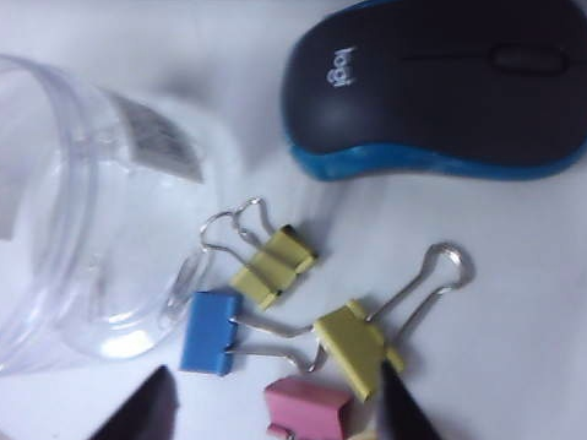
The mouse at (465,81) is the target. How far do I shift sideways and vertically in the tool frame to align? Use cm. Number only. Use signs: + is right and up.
4.2, 2.2
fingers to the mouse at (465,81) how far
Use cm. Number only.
8.7
